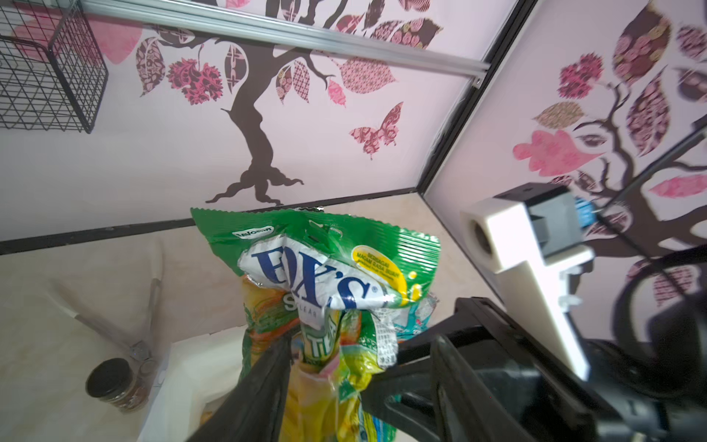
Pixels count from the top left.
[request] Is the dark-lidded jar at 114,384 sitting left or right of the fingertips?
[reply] Left.
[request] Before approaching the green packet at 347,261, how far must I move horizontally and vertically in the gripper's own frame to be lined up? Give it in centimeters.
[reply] Left 0.3 cm, then up 2.1 cm.
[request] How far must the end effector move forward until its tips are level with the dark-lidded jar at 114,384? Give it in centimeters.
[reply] ~12.9 cm.
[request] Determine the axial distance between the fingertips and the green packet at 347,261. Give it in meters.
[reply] ~0.026 m.
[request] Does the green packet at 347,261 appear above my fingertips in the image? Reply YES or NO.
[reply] YES.
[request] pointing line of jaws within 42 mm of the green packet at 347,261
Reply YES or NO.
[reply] YES.
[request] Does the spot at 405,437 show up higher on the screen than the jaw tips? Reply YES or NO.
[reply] NO.
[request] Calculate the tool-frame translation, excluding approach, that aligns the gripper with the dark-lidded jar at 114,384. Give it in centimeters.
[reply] Left 30.4 cm, then down 23.5 cm.
